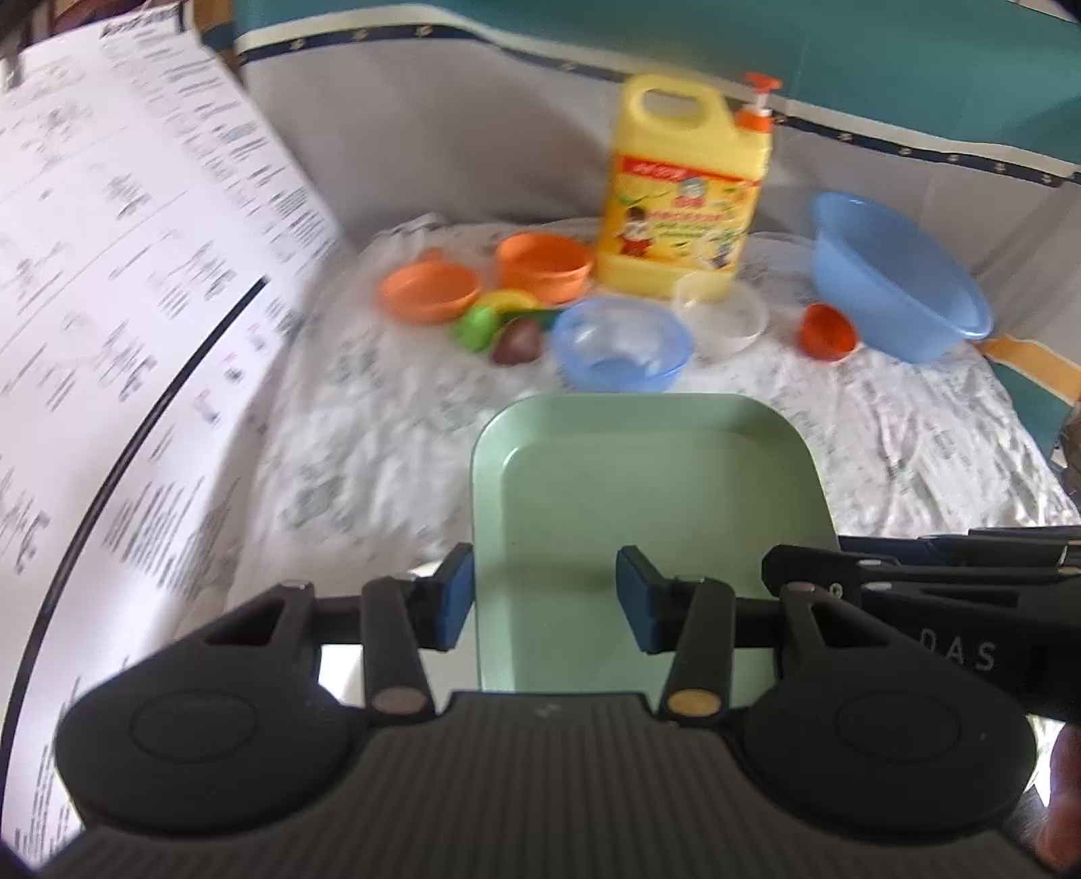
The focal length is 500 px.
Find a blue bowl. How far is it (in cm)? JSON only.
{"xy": [622, 345], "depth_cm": 43.2}
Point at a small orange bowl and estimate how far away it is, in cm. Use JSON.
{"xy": [828, 332], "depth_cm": 46.3}
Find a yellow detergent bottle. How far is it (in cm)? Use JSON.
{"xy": [683, 190], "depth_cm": 41.8}
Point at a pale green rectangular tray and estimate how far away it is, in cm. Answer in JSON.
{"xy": [642, 487], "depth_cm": 18.3}
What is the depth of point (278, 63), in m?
0.450
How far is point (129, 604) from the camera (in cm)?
22.9
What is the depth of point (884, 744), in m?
0.043
